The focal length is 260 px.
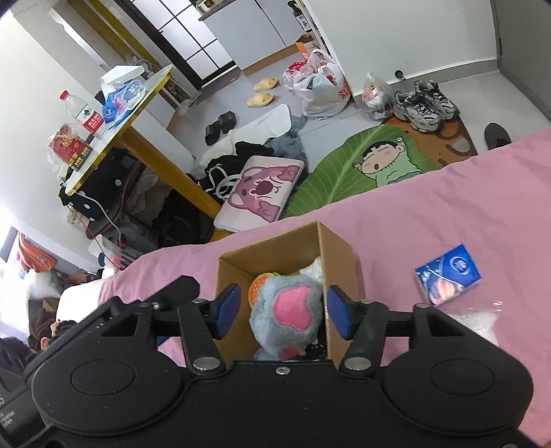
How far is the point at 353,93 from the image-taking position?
1.088 m

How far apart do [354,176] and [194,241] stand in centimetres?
73.6

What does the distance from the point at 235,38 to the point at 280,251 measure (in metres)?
2.236

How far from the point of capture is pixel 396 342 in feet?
0.778

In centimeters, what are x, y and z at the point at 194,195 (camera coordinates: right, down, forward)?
(-35.9, -13.2, 99.5)

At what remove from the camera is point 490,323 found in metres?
0.186

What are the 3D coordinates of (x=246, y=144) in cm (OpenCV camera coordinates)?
(-18.4, -41.6, 123.7)

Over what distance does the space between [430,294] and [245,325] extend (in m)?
0.231

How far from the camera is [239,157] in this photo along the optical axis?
125.2cm

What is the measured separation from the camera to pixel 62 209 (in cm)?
101.8

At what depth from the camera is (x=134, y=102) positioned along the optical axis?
0.516 metres

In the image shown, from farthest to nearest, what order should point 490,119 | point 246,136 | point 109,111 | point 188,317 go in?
point 246,136
point 490,119
point 109,111
point 188,317

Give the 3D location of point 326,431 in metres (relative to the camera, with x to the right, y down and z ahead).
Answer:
(0.008, 0.038, 0.036)

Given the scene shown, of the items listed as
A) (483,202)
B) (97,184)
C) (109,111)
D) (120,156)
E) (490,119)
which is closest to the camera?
(483,202)

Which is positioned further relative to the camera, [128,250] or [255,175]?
[128,250]

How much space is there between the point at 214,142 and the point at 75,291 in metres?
1.283

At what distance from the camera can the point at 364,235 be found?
1.110ft

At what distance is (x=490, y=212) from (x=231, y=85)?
2452 millimetres

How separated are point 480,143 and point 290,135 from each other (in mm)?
917

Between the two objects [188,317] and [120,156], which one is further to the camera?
[120,156]

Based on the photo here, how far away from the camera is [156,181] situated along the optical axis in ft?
4.602

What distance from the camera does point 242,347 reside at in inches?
11.74

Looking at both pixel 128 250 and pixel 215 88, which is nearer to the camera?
pixel 128 250
